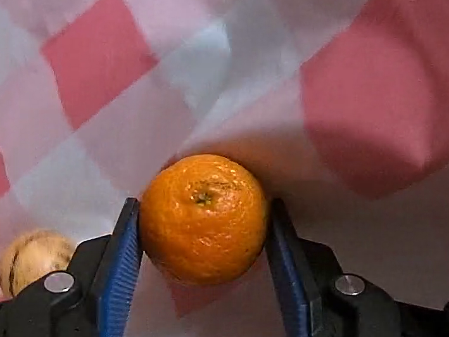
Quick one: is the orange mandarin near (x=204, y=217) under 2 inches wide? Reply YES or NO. YES
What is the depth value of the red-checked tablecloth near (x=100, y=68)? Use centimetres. Approx. 18.7 centimetres
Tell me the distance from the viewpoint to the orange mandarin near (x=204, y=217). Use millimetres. Approx. 97 millimetres
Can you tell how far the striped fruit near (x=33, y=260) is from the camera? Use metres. Approx. 0.146 metres
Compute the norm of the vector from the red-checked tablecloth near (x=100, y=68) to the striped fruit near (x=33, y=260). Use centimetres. Approx. 9.6 centimetres
